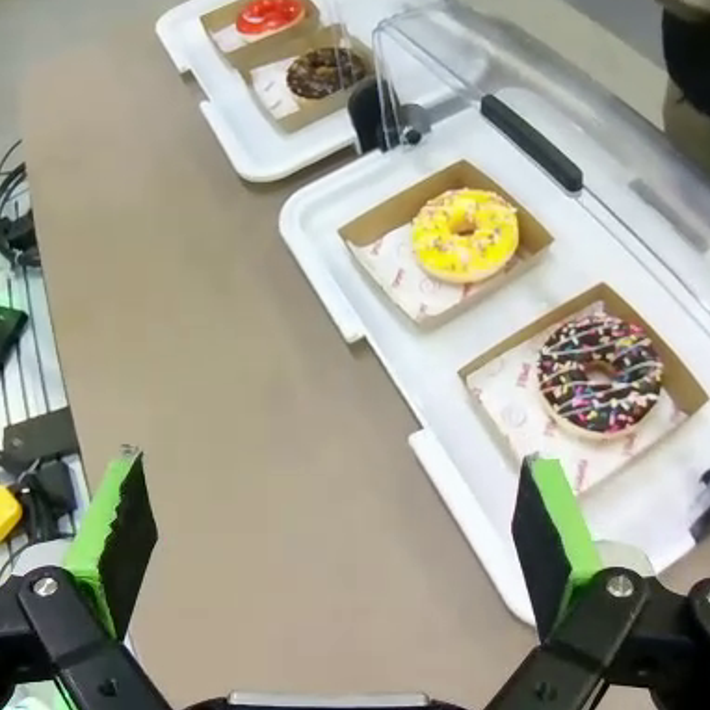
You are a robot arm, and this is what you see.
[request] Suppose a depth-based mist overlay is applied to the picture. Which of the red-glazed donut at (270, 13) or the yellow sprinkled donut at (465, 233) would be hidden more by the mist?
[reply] The red-glazed donut
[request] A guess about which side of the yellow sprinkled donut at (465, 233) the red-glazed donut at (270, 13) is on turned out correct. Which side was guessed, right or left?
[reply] Left
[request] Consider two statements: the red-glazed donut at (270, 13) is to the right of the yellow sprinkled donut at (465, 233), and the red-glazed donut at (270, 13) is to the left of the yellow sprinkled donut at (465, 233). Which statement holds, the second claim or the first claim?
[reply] The second claim
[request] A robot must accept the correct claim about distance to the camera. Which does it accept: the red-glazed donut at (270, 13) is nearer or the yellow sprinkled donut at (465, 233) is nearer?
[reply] The yellow sprinkled donut is nearer
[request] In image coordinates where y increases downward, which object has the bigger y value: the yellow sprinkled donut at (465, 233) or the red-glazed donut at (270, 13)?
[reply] The yellow sprinkled donut
